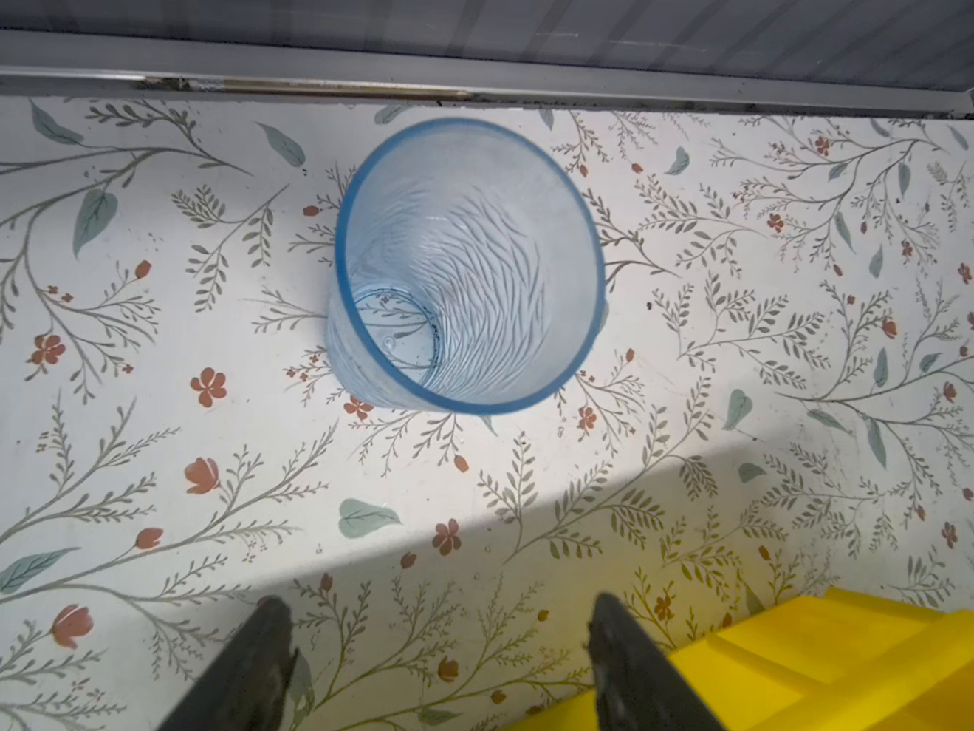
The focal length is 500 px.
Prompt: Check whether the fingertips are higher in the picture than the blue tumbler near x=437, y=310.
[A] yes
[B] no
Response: [B] no

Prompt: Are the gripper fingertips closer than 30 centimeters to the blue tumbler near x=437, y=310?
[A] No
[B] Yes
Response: [B] Yes

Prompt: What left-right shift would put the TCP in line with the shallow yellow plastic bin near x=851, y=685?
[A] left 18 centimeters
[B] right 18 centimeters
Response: [B] right 18 centimeters

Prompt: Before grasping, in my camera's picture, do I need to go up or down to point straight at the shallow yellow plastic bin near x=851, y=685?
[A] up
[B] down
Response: [B] down

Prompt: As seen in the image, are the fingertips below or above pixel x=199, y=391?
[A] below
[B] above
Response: [A] below

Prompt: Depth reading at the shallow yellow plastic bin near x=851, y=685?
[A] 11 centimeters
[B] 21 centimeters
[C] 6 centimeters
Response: [B] 21 centimeters

